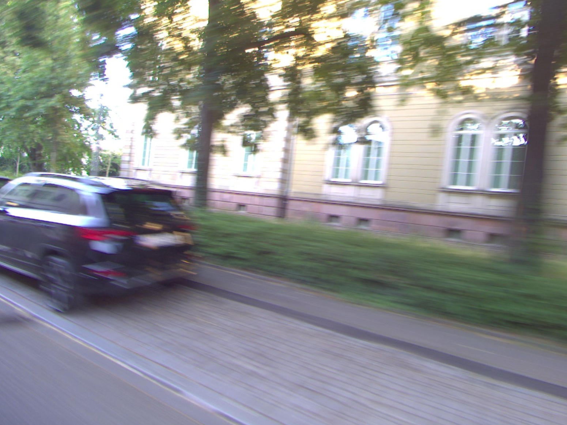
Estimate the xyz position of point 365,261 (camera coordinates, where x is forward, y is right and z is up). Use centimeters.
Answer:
(543, 126, -72)

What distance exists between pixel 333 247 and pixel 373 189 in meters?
13.4

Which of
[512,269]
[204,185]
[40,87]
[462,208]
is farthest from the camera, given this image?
[462,208]

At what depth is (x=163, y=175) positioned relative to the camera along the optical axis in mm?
27255

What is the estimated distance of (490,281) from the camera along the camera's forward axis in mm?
4443

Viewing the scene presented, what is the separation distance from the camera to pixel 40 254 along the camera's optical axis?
4.86m

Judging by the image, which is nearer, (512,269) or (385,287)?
(512,269)

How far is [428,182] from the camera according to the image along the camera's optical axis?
1706cm

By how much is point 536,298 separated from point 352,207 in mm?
14984

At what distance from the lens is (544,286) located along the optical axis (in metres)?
4.06

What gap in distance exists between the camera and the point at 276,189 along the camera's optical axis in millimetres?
21271

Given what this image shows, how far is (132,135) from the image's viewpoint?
29.6 m

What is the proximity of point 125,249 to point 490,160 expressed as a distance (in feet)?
52.5

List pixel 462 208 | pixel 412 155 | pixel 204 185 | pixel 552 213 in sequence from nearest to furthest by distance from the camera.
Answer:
pixel 552 213 < pixel 204 185 < pixel 462 208 < pixel 412 155

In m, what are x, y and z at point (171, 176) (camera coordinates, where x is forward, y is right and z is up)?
(26.77, -8.02, 2.48)

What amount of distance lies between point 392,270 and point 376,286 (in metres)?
0.36

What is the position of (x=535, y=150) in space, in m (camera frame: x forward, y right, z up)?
(4.97, 3.63, 0.87)

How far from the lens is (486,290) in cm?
433

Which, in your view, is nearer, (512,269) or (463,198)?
(512,269)

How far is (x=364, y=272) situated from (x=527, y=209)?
253 centimetres

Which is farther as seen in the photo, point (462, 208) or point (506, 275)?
point (462, 208)

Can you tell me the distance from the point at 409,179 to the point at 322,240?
40.8 ft

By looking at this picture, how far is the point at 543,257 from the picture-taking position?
481 centimetres
